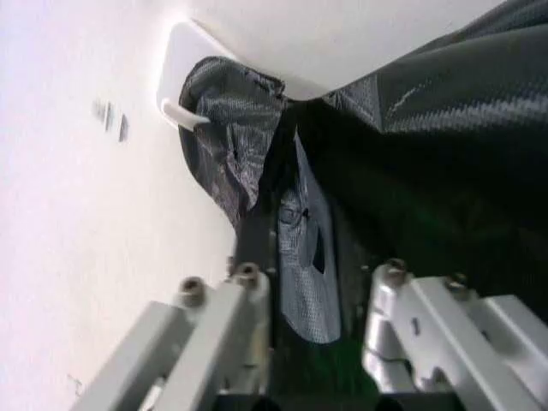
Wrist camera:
Of the white hook @ (185, 110) and the point at (194, 214), the one nearer the lens is the white hook @ (185, 110).
As far as I can tell, the point at (110, 80) is eighteen centimetres from the camera.
Seen from the camera, the point at (304, 39) lies at a depth of fourteen centimetres.
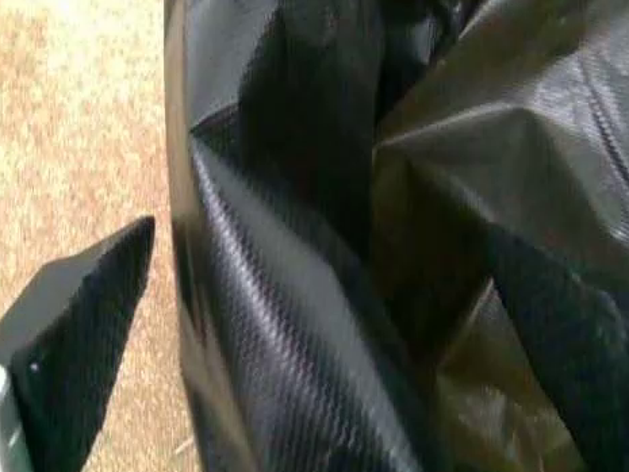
As far as I can tell, the point at (118, 77) is thirty-five centimetres from the camera.
Seen from the camera, the point at (89, 146) lies at a depth of thirty-three centimetres.
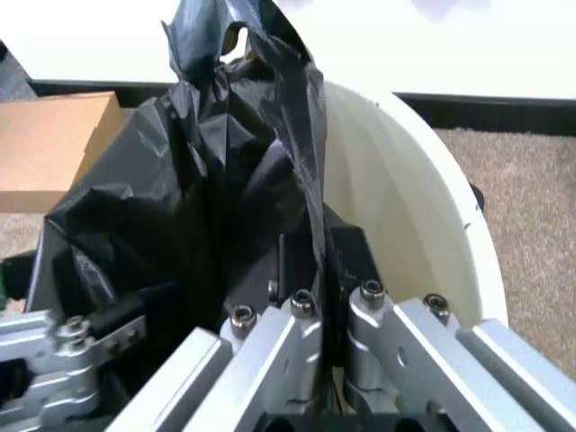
As far as I can tell, the point at (159, 88) is fifty-nine centimetres from the camera.
Seen from the camera, the point at (555, 198) lies at a depth of forty-one centimetres.
